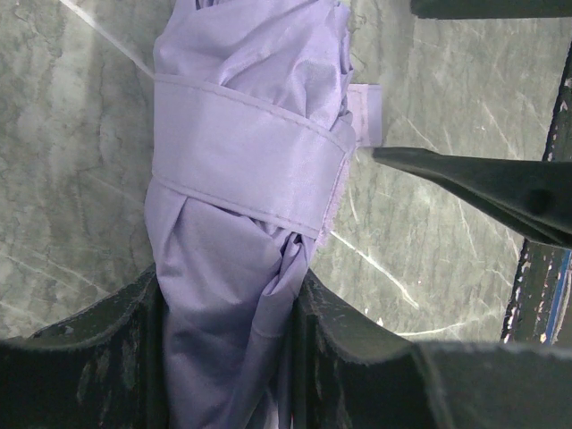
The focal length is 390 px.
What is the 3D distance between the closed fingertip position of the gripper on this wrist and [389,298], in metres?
0.114

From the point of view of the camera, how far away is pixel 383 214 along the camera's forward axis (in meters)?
0.214

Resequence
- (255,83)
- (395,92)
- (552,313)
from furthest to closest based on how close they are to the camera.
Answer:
(552,313) → (395,92) → (255,83)

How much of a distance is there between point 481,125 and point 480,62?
38 millimetres

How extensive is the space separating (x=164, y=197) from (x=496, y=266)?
260mm

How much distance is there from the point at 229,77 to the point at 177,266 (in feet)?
0.168

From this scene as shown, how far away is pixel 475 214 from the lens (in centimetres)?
26.2

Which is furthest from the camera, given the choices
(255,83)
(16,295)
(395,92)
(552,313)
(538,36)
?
(552,313)

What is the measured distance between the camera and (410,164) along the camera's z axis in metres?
0.161

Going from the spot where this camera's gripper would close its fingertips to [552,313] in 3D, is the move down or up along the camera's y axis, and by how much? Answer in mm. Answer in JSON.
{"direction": "down", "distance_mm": 63}

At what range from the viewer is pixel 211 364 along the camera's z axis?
4.05 inches

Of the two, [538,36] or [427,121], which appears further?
[538,36]

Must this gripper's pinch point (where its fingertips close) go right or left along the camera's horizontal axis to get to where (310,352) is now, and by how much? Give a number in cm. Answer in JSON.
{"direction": "right", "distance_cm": 2.5}

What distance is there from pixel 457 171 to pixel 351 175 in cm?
6.3

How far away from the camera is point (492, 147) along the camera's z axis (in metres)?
0.263

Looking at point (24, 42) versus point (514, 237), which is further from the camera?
point (514, 237)

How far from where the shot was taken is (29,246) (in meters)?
0.121

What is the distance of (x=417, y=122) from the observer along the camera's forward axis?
8.67 inches

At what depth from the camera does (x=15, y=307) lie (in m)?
0.120

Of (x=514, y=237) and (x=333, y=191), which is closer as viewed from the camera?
(x=333, y=191)

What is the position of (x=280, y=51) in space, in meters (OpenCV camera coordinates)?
(-0.002, -0.042, 0.099)

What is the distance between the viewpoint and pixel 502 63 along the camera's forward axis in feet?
0.849

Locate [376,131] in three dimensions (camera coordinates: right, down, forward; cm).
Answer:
(4.6, -4.2, 20.2)

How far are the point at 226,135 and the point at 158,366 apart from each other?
0.061 m

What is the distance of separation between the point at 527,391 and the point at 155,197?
9.4 centimetres

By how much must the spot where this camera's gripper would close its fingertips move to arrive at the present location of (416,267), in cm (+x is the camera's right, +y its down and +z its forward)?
(9.6, 1.3, 8.7)

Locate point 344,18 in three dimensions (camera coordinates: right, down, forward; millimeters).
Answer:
(16, -54, 109)
